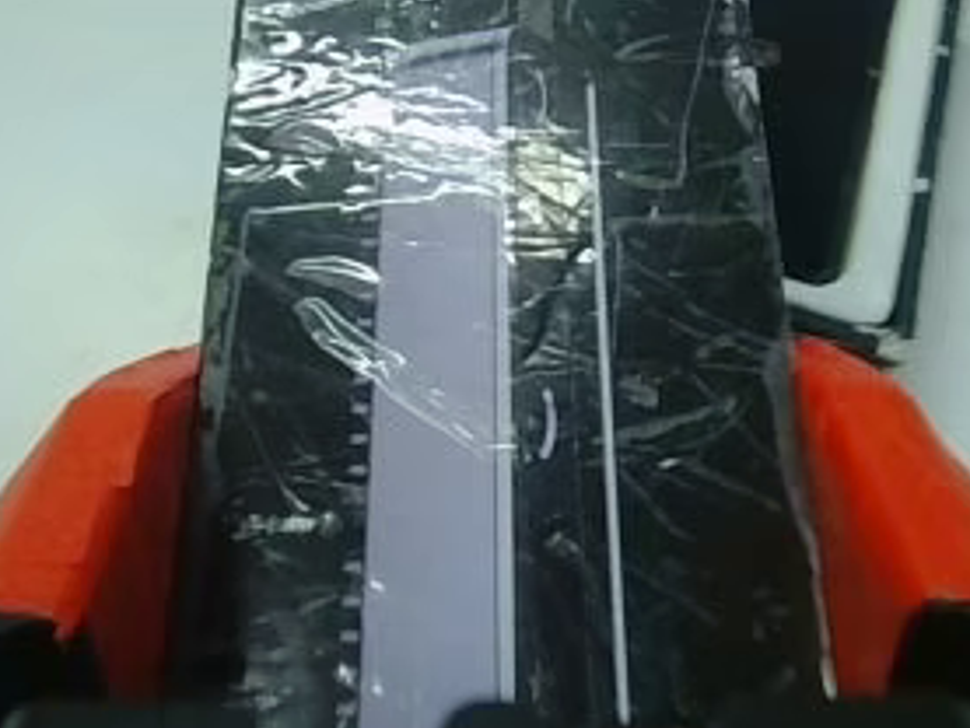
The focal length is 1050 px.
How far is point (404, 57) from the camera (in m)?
0.130
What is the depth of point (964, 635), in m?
0.079
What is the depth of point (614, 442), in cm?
10.7
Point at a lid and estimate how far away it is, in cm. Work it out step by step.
Pixel: (492, 344)
Edge pixels: (204, 394), (785, 329)
Size in the image = √((785 - 204)² + (394 - 329)²) = 585 px
Physical size ≈ 6.2 cm
Distance from the camera = focal length · physical size / size in the image = 1050 · 6.2 / 585 = 11.1 cm
